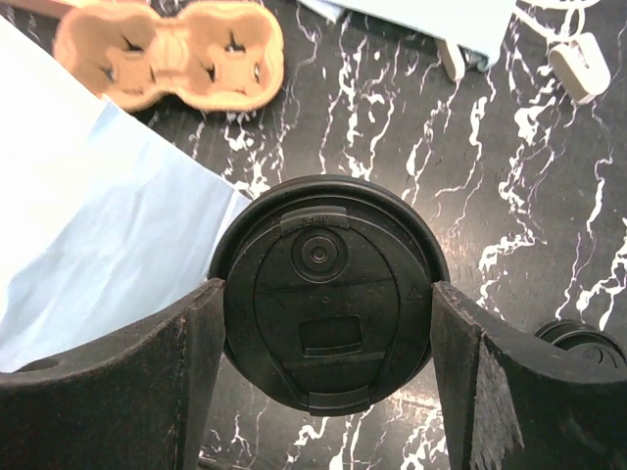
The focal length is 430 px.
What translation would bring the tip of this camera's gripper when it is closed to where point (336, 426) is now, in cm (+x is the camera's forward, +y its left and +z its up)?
(26.9, -1.8, -17.1)

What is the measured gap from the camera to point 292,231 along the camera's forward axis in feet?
0.452

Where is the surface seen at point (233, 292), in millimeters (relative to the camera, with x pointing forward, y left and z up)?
(143, 26, -19)

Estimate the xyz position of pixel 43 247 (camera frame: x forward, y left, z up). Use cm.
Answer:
(19.0, 11.4, -0.5)

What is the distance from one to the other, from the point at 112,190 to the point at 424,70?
0.351m

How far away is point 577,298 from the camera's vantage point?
41.0cm

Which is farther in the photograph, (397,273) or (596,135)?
(596,135)

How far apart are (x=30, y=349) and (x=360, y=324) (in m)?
0.159

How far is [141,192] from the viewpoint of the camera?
234mm

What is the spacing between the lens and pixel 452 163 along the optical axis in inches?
17.03

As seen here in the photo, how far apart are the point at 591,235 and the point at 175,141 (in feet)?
1.455

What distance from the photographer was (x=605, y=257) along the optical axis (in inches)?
16.18

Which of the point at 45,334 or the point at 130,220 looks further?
the point at 130,220

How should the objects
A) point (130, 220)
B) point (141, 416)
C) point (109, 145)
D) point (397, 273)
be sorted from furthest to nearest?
point (130, 220), point (109, 145), point (397, 273), point (141, 416)

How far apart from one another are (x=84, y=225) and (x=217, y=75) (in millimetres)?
294

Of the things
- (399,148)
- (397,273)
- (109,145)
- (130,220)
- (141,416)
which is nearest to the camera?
(141,416)

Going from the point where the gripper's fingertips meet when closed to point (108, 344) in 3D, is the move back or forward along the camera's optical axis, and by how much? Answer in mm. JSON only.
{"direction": "back", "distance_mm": 57}

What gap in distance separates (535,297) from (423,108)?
227 mm

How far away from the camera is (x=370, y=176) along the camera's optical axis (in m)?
0.438

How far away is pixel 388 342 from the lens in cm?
14.4

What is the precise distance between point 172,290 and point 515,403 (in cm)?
28.8

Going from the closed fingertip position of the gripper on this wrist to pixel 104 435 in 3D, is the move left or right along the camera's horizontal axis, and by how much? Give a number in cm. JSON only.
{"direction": "left", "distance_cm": 3.9}

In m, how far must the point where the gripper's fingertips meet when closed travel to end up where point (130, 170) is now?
0.128

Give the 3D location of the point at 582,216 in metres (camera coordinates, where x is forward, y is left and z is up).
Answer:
(0.417, -0.280, 0.019)

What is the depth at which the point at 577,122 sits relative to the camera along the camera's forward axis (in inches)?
16.76

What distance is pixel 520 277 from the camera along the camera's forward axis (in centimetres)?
41.6

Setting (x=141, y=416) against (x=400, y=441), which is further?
(x=400, y=441)
